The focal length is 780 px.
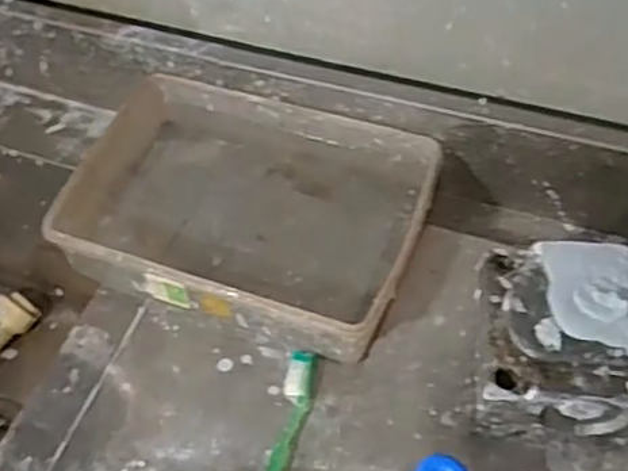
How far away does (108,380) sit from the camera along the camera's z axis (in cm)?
58.8

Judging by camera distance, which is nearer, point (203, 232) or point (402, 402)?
point (402, 402)

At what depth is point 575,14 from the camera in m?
0.556

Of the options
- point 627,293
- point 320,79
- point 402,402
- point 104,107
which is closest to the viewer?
point 627,293

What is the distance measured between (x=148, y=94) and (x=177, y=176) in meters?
0.077

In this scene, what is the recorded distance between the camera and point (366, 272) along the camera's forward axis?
621 millimetres

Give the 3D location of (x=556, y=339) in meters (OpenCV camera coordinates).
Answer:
(0.149, 0.064, 0.485)

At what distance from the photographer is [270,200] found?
0.665 meters

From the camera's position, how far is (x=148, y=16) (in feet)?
2.352

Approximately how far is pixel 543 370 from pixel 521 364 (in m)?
0.014

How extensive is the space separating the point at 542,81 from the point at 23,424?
0.460 metres

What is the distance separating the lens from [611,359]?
47.8 centimetres

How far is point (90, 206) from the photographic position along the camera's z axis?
651mm

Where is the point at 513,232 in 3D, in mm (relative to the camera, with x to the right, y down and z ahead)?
(162, -2, 647)

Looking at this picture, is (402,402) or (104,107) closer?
(402,402)

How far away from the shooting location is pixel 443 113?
62.1 cm

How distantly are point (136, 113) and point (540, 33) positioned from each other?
334mm

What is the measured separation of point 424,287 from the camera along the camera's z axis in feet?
1.983

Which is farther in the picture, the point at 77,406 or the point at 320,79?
the point at 320,79

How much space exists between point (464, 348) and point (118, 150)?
1.087 ft

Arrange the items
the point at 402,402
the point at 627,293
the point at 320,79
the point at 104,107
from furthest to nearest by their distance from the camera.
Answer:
the point at 104,107, the point at 320,79, the point at 402,402, the point at 627,293

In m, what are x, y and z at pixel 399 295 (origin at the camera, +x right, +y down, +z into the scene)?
(0.066, 0.047, 0.607)

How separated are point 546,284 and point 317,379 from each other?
0.182 metres
